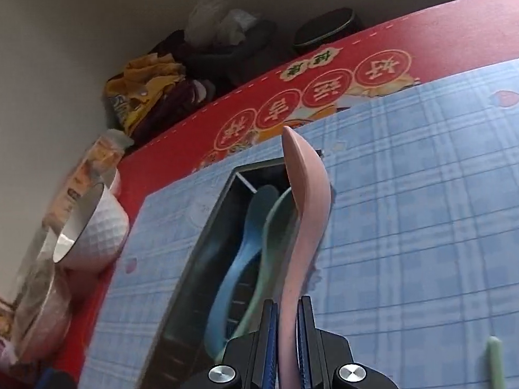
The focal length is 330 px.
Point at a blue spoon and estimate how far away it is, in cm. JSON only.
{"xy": [216, 338], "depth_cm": 22.6}
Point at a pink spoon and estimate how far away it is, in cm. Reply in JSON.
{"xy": [304, 166], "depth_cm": 11.9}
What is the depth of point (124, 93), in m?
0.88
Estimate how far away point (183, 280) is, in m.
0.24
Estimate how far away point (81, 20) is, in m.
0.80
